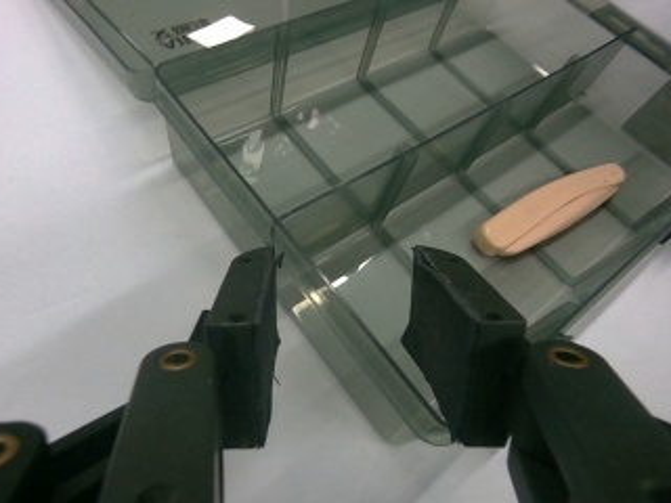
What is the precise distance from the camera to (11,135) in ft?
0.533

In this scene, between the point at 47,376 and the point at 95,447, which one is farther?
the point at 47,376

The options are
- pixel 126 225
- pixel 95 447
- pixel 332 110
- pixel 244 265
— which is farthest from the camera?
pixel 332 110

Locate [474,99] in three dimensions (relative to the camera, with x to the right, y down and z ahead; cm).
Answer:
(6.7, -7.4, 22.4)

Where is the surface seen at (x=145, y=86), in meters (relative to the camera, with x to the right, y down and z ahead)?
(-0.068, -0.059, 0.158)

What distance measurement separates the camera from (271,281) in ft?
0.294

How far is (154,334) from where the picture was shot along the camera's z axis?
0.139m

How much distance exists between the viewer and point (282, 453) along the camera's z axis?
0.426 ft

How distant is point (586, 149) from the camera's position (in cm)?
21.9

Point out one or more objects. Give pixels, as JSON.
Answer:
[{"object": "divider", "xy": [412, 172]}]

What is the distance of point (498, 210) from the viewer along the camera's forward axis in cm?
19.1

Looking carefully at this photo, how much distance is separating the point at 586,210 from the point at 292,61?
0.132 m

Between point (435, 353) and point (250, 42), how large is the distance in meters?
0.120

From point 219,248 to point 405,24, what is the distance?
0.437ft

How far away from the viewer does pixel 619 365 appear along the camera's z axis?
0.168m

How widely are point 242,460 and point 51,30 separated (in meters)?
0.196

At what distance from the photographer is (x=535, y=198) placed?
184 millimetres

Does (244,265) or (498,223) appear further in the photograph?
(498,223)
